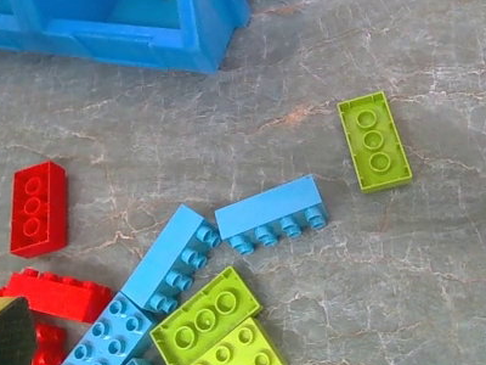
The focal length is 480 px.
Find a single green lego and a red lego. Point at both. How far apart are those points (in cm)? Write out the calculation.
Single green lego: pixel (374, 140), depth: about 30.9 cm
Red lego: pixel (38, 207), depth: about 33.9 cm
Offset in the image plane: about 23.9 cm
Depth offset = 33.9 - 30.9 = 3.0 cm
Total distance = sqrt(offset in the image plane^2 + depth offset^2) = sqrt(23.9^2 + 3.0^2) = 24.1 cm
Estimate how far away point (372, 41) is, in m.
0.352
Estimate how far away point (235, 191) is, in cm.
32.8
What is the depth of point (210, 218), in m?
0.324
